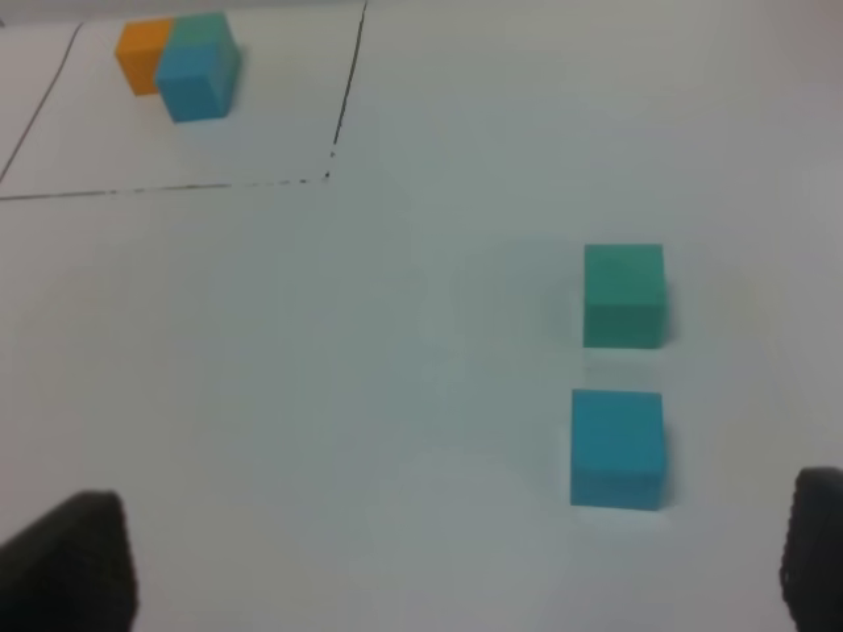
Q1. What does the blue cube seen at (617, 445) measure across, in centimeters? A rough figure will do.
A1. Around 4 cm across.

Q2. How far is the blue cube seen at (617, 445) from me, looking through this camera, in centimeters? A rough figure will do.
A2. That's 36 cm.

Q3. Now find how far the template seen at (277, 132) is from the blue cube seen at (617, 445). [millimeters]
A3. approx 358 mm

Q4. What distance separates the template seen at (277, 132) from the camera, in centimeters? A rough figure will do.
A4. Maybe 59 cm.

